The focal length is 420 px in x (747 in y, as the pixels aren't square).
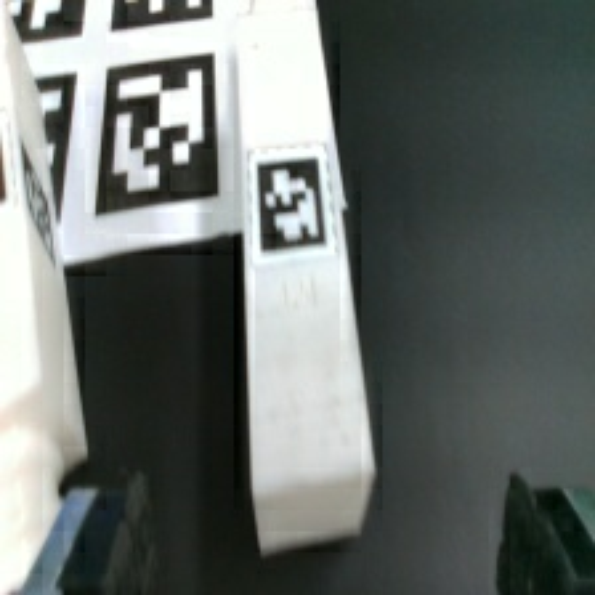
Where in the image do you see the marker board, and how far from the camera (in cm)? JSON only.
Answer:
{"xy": [160, 120], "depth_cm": 17.8}

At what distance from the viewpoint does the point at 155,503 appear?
5.09 inches

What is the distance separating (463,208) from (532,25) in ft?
0.262

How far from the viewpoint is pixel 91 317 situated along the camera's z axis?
14.9 cm

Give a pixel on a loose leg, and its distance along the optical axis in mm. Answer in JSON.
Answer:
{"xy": [306, 359], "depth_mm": 110}

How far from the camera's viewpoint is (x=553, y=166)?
0.575ft

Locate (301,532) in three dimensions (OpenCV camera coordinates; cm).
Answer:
(0.0, 3.8, 11.8)

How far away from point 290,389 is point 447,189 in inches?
3.76

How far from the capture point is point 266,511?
0.105 metres

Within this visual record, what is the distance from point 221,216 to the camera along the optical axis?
0.163 m

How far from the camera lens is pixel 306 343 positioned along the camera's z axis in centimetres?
11.2

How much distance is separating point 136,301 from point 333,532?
0.083m

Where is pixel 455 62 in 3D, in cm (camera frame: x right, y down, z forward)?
(7.1, -6.0, 19.4)

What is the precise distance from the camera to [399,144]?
0.177m

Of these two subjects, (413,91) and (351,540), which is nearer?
(351,540)

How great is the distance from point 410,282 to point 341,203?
0.107 ft

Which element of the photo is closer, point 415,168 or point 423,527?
point 423,527

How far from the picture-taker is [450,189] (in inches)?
6.69
